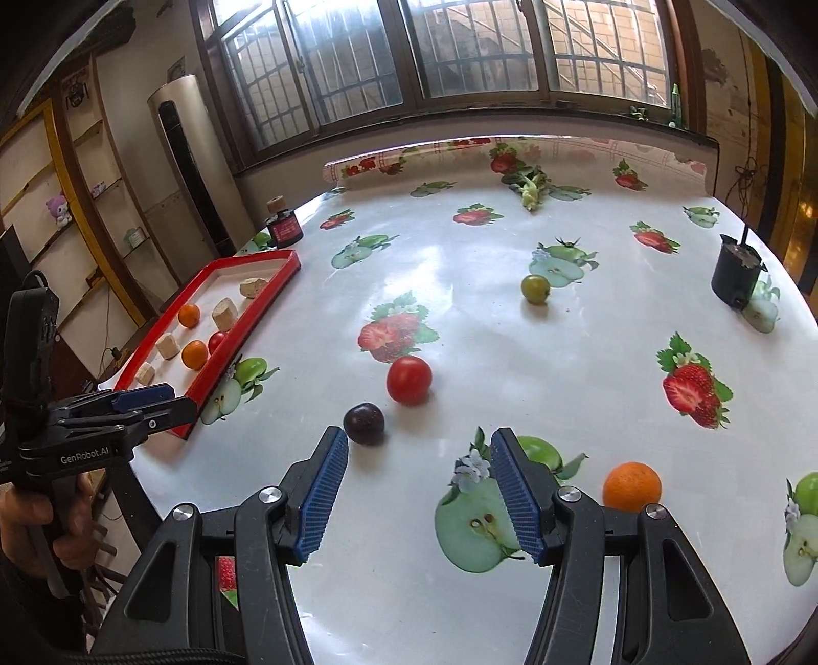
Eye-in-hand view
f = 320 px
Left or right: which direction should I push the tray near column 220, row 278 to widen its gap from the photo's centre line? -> left
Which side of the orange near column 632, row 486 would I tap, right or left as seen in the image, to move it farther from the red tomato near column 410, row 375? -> left
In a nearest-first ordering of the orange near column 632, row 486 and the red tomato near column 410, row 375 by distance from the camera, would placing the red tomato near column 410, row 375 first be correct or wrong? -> wrong
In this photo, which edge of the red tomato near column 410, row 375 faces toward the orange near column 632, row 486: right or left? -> right
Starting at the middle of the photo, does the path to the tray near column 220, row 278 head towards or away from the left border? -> towards
